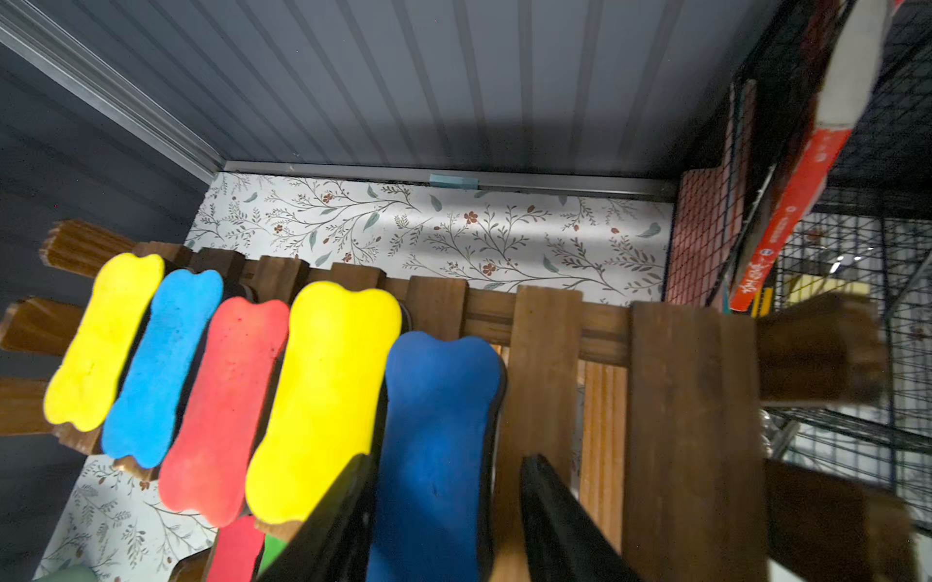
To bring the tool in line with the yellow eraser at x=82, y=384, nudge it left.
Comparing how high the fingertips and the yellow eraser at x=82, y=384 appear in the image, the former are lower.
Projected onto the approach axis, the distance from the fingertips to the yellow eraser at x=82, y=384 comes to 41 millimeters.
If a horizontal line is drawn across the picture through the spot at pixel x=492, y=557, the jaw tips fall above it.
